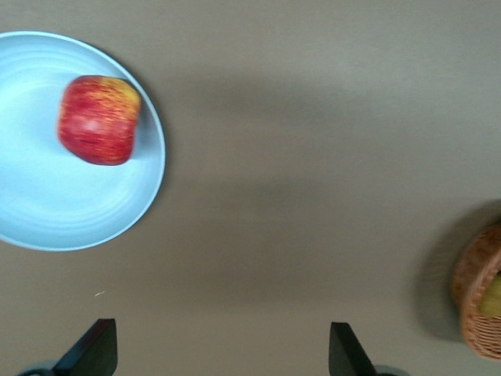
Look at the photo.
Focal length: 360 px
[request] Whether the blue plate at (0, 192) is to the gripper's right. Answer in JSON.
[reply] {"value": false}
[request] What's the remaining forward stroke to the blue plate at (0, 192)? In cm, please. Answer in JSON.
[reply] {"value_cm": 18}
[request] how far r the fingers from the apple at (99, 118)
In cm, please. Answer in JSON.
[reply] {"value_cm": 20}
